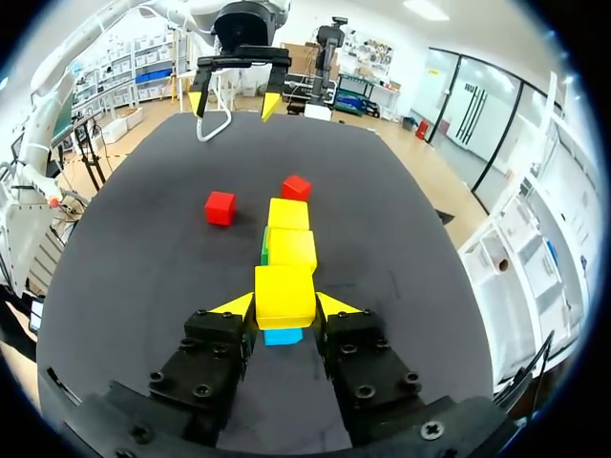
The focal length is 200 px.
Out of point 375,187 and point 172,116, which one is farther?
point 172,116

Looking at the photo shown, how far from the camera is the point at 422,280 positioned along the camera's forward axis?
0.227 m

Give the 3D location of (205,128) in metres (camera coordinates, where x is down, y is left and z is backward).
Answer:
(-0.230, 0.213, -0.422)

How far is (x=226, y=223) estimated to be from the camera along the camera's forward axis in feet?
0.787

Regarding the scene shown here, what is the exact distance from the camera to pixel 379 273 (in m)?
0.227

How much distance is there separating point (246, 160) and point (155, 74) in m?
4.296

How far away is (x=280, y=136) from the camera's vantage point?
43.0cm

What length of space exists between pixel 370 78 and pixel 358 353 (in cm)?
445.0

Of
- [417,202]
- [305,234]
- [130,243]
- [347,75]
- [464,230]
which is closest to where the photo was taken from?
[305,234]

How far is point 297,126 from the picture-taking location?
0.487 meters

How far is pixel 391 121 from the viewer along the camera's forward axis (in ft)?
11.247

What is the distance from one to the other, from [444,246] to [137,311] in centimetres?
44.3

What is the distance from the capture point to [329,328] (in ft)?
0.235

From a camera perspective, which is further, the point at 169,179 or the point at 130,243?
the point at 169,179

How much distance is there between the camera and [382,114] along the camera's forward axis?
11.010 ft

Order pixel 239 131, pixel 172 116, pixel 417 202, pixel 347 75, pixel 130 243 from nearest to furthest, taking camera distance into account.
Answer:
pixel 130 243, pixel 417 202, pixel 239 131, pixel 172 116, pixel 347 75

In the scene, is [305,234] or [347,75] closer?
[305,234]

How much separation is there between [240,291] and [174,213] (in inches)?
5.73

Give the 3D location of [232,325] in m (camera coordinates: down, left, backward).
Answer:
(0.041, 0.024, -0.070)

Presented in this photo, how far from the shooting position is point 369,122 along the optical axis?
9.787 feet

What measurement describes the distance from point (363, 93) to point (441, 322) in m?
4.100

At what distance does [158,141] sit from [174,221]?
279 millimetres

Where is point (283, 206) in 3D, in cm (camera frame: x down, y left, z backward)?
(-1.2, 0.7, -15.4)
